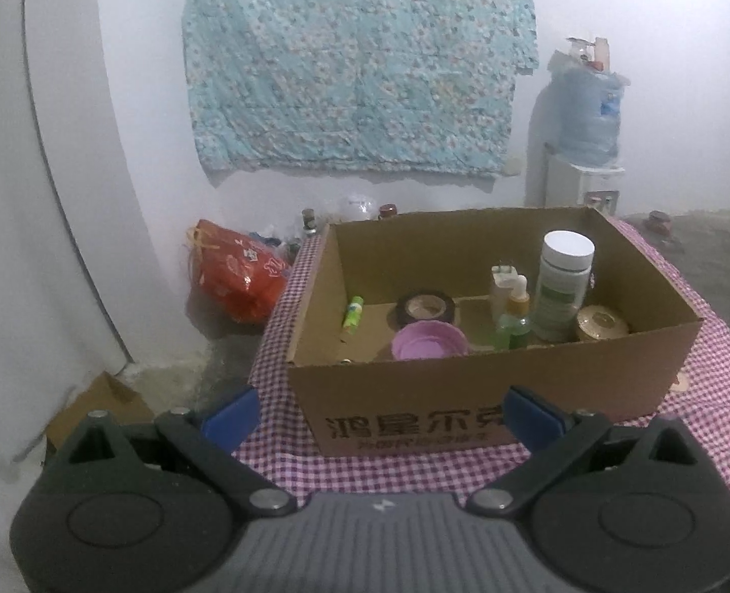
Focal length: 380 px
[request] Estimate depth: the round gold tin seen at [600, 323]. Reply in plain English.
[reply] Roughly 34.0 cm from the viewpoint.
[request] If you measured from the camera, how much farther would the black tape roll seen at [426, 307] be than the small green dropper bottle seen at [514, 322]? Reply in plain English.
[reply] Depth difference is 12.1 cm.
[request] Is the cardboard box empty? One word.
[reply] No
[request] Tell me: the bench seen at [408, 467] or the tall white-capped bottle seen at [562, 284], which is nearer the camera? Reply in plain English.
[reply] The bench is closer to the camera.
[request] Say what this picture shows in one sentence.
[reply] An open cardboard box holding a few small household items sits on a checkered cloth, with a gripper in the foreground.
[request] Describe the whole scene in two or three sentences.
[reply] An open cardboard box with bottles, a dark tape roll and a pink round item sits on a red-and-white checkered cloth, with dark gripper jaws in front. Behind it, a blue patterned cloth hangs on a white wall, with a red bag to the left and a water dispenser with a big blue bottle to the right.
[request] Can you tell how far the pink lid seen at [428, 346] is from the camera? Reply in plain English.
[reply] Close to 40.4 cm.
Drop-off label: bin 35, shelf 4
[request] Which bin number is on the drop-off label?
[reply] The label says bin 35.
